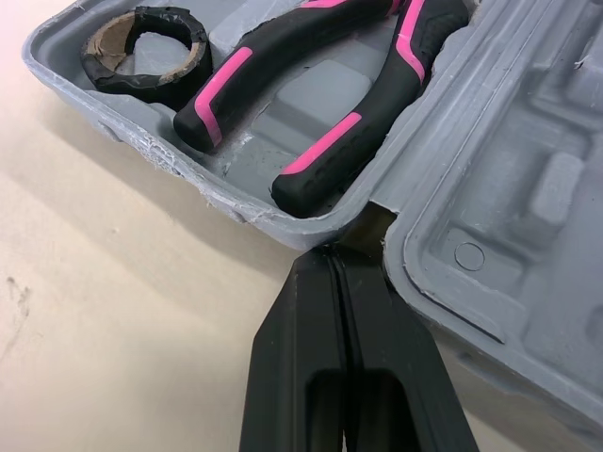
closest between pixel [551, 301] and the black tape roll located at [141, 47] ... pixel [551, 301]
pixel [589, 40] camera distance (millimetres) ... 114
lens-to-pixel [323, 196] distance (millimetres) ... 93
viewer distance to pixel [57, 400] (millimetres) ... 87
